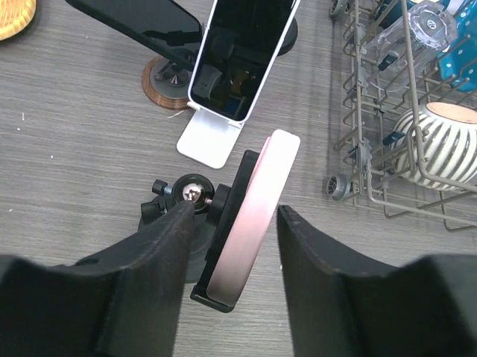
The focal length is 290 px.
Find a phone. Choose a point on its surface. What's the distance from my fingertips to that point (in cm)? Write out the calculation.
Where the fingertips would meet: pixel (234, 213), depth ≈ 14.9 cm
Phone: pixel (244, 33), depth ≈ 28.5 cm
Ahead = object depth - fingertip depth = 28.5 - 14.9 = 13.6 cm
Right of the fingertips ≈ 0.7 cm
Down from the fingertips ≈ -16.0 cm
Straight-line distance = sqrt(ahead^2 + right^2 + down^2) = sqrt(13.6^2 + 0.7^2 + (-16.0)^2) = 21.0 cm
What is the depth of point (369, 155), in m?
0.32
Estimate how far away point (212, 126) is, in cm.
38.5
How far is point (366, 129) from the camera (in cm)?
42.2
